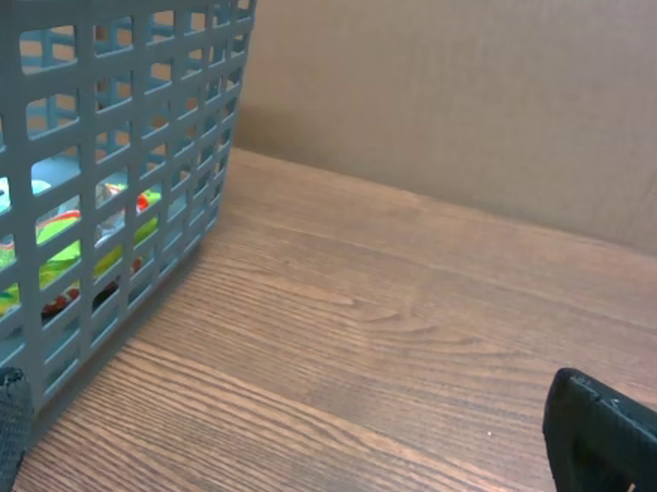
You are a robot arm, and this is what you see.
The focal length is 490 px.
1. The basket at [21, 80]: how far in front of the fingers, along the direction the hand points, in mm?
The basket at [21, 80] is 115 mm ahead.
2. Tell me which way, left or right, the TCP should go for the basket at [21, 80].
I'm going with left.
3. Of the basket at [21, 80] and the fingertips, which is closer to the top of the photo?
The basket at [21, 80] is closer to the top edge than the fingertips.
